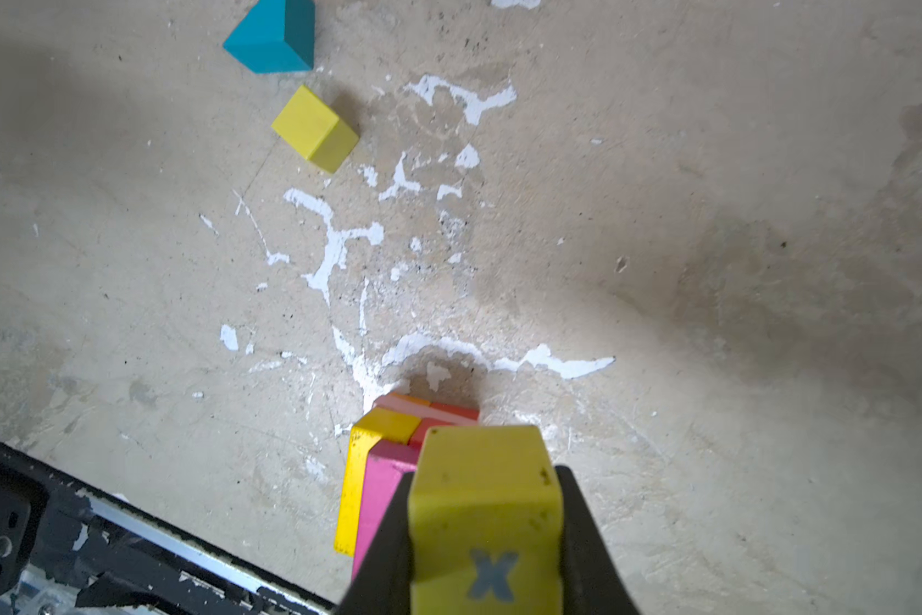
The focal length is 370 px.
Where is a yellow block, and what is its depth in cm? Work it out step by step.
Position in the image: (485, 506)
Endpoints: (409, 520), (562, 520)
Size in the image = 562 - 409 = 153 px
True size ≈ 2.9 cm
Distance from the camera = focal length × true size / size in the image = 370 × 2.9 / 153 = 7.0 cm
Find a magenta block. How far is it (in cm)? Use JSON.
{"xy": [390, 460], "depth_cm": 16.1}
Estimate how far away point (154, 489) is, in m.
0.252
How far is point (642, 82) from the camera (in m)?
0.221
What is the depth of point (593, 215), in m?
0.223
